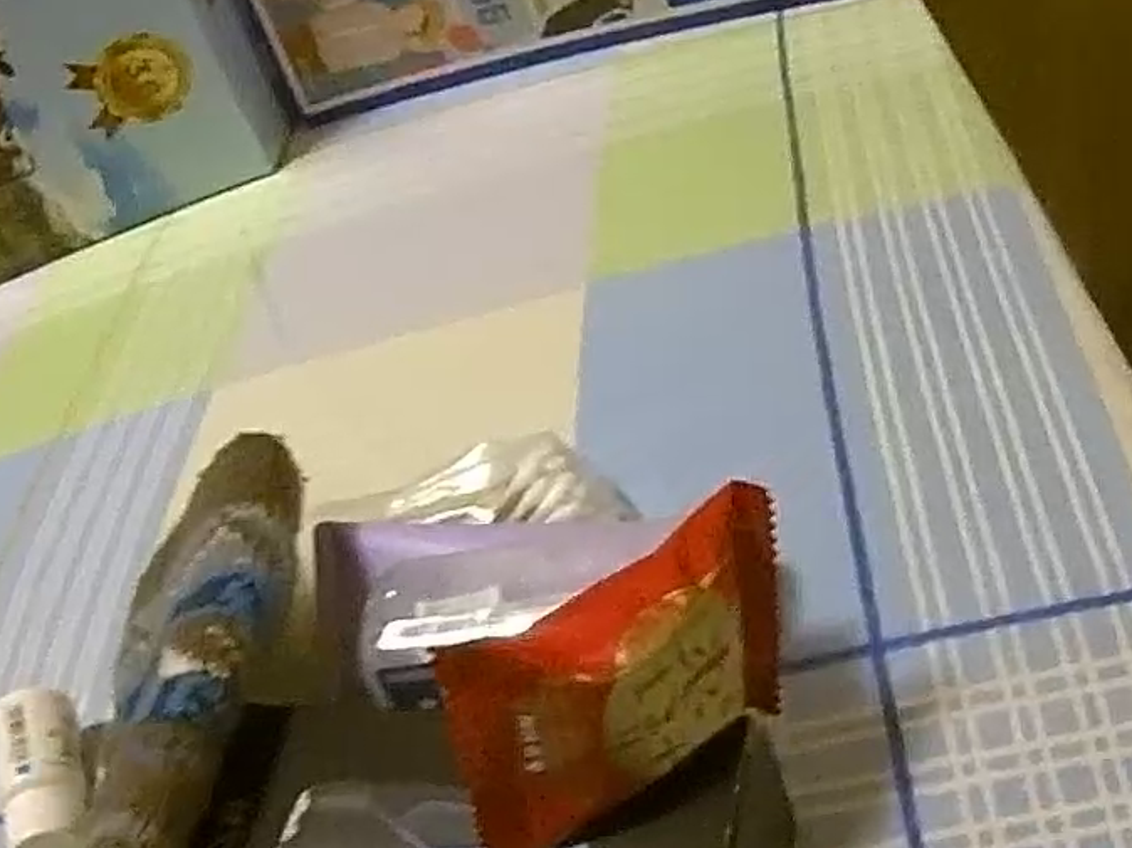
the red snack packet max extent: 6.9 centimetres
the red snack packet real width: 3.5 centimetres
